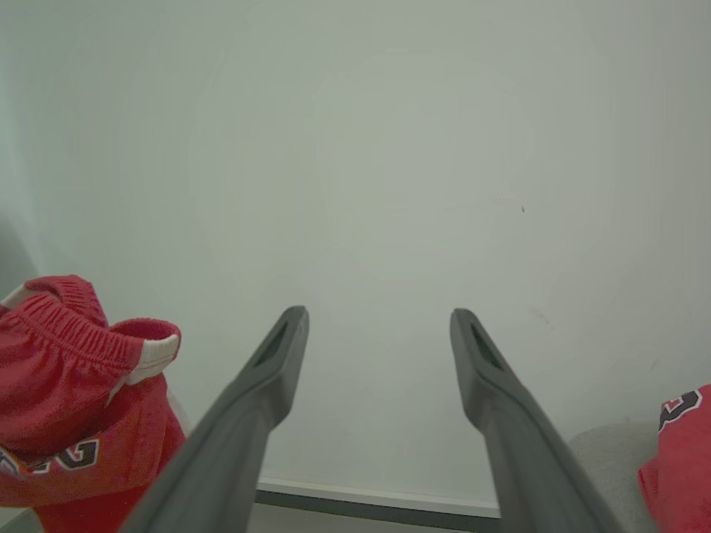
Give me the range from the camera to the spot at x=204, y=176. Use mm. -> 682 millimeters
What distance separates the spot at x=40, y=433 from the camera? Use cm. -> 18.7 centimeters
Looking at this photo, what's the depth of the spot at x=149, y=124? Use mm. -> 698 millimeters
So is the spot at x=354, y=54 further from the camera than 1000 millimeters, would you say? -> no
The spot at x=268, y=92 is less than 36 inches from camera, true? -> yes
